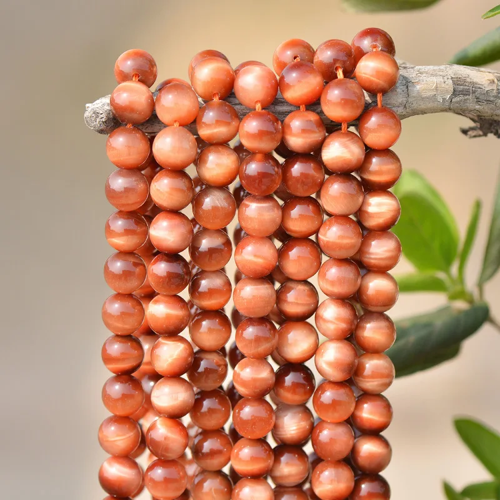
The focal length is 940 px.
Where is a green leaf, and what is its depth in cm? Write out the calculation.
Position in the image: (433, 337)
Endpoints: (392, 359), (487, 307)
Span in pixels = √((487 - 392)² + (359 - 307)²) = 108 px
Real span ≈ 2.4 cm
Depth = focal length × real span / span in pixels = 940 × 2.4 / 108 = 20.9 cm
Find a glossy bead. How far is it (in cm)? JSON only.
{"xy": [174, 148], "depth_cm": 16.3}
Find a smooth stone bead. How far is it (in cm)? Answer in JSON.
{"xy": [127, 147], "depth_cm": 16.5}
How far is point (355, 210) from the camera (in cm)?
16.7
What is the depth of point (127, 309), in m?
0.170
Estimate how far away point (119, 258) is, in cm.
17.0
